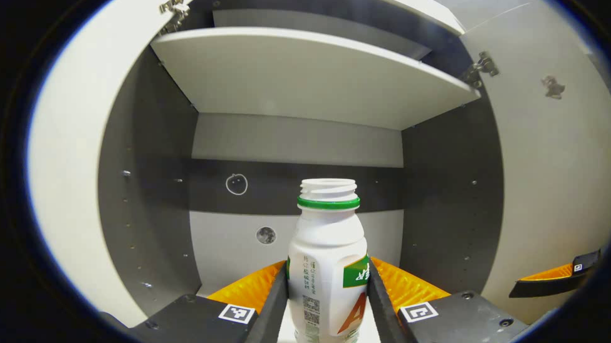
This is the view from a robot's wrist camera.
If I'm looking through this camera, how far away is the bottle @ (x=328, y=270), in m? 0.095 m
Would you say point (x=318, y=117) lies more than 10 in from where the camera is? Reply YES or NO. YES
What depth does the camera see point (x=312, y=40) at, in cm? 18.1 cm
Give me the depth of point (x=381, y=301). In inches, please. 2.9 in
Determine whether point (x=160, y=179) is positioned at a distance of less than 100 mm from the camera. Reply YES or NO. NO
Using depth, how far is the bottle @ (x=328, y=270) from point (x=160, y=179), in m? 0.287 m
